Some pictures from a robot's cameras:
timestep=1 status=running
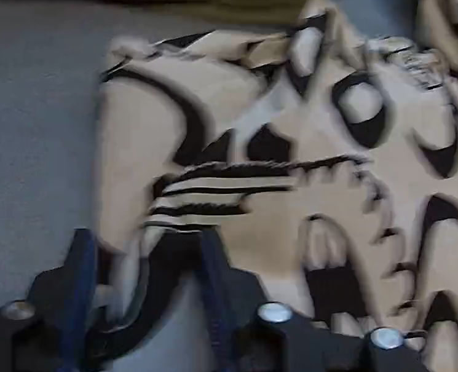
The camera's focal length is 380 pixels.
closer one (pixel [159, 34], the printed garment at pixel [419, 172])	printed garment at pixel [419, 172]
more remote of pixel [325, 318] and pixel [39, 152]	pixel [39, 152]
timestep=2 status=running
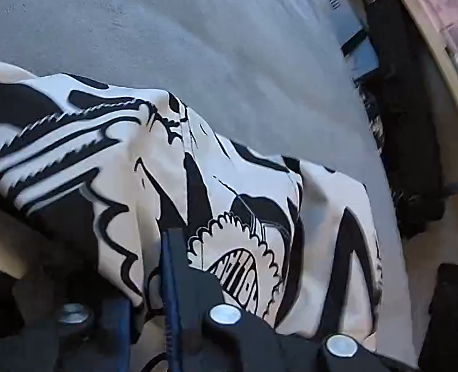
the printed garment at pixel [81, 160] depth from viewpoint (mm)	99
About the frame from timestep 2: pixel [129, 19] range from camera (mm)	269
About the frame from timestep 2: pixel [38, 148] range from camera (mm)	95
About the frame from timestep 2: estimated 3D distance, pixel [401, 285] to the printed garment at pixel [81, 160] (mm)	741
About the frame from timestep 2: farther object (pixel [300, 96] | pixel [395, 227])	pixel [395, 227]
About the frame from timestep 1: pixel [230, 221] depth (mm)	137
